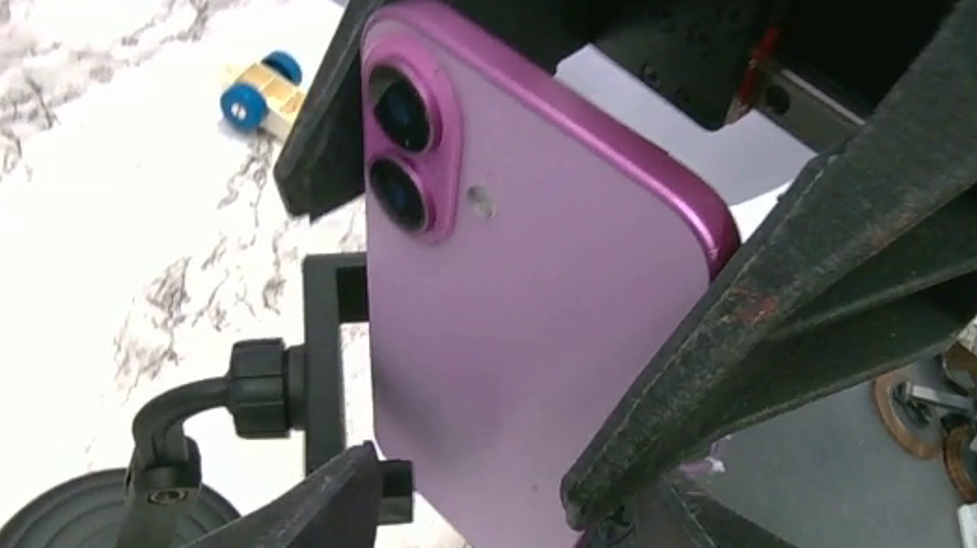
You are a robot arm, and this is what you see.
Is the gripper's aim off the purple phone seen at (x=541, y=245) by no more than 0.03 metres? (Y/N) N
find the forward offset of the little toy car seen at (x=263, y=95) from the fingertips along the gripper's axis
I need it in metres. Still 0.357 metres.
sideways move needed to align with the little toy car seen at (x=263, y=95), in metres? Best guess: 0.169 metres to the left.
